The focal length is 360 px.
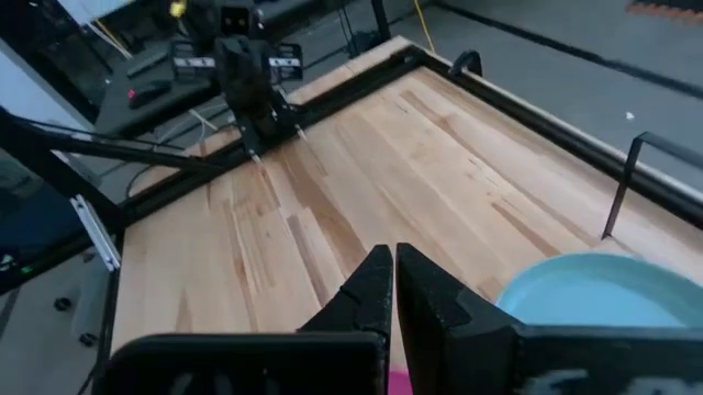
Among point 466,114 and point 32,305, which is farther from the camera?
point 32,305

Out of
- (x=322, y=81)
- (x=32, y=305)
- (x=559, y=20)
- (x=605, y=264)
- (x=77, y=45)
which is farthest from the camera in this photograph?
(x=77, y=45)

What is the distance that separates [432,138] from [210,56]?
1.245 feet

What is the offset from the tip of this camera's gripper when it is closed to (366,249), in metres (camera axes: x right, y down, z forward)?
(0.000, 0.055, 0.397)

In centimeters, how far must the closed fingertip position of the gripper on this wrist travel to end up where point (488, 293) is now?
34.3

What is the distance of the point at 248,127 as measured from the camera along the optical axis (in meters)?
0.77

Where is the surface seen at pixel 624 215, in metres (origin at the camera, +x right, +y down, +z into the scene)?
(0.315, 0.021, 0.418)

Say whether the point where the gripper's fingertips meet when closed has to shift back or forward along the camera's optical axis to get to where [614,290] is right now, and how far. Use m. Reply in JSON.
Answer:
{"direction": "forward", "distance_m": 0.201}

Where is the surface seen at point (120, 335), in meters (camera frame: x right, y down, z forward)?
(-0.365, 0.210, 0.540)

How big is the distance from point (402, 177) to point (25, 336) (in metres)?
2.48

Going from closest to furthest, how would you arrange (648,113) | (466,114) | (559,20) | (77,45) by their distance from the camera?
1. (466,114)
2. (648,113)
3. (559,20)
4. (77,45)

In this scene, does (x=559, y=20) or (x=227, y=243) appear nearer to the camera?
(x=227, y=243)

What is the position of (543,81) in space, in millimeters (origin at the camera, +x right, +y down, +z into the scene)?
(1042, -659, 2003)

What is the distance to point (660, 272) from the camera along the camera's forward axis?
0.30 meters

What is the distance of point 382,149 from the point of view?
2.108ft

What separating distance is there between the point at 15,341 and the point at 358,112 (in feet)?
7.97

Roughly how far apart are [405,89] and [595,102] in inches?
59.65

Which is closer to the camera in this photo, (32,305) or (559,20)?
(32,305)

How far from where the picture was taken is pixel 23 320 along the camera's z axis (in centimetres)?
204.6

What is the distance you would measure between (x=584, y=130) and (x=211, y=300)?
5.853ft

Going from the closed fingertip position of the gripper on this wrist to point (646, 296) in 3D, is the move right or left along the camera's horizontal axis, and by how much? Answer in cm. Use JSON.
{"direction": "right", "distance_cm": 23.3}

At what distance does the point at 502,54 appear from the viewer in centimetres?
231.9

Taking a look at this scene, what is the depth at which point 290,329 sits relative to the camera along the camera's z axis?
45.7cm

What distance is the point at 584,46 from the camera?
2.10 meters

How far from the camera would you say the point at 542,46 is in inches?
87.99

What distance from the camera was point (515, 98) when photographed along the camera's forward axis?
60.4cm

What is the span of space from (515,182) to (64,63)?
3.88 m
